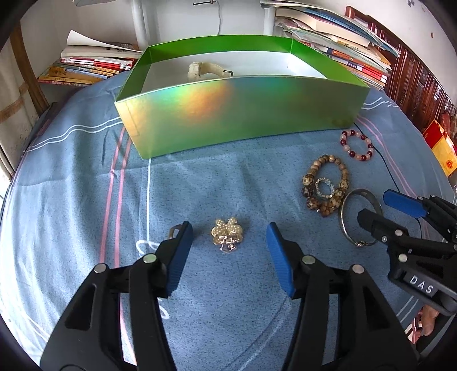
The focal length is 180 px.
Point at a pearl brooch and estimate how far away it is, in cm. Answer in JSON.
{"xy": [227, 237], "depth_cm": 11.6}
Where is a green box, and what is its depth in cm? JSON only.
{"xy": [243, 120], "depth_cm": 15.7}
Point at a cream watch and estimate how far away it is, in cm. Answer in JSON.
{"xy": [207, 70], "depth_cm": 24.5}
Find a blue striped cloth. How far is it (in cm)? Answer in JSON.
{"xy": [86, 200], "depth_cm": 13.9}
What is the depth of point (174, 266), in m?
0.074
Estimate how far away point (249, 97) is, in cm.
13.6
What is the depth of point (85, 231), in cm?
12.1
